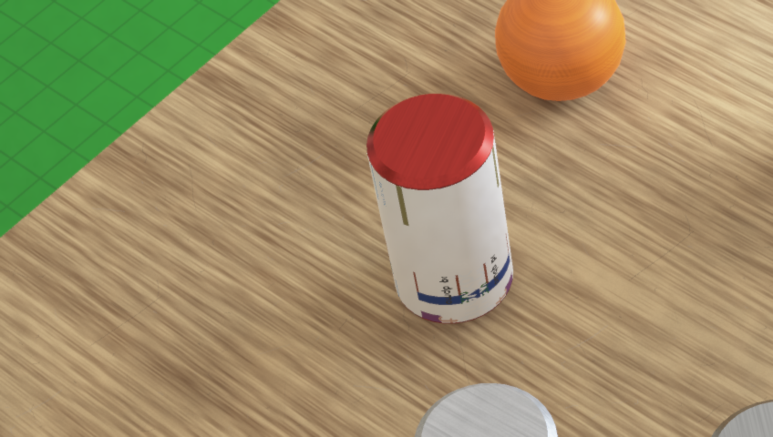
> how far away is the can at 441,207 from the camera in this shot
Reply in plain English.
1.067 m or so.
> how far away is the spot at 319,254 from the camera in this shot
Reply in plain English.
1.192 m or so.
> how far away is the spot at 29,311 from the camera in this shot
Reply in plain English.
1.193 m or so.
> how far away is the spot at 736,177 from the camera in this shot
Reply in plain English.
1.187 m or so.
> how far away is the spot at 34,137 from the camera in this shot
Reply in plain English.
2.358 m or so.
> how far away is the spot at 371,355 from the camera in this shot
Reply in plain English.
1.141 m or so.
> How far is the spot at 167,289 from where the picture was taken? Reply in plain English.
Approximately 1.191 m.
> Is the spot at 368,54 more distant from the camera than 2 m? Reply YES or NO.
NO.
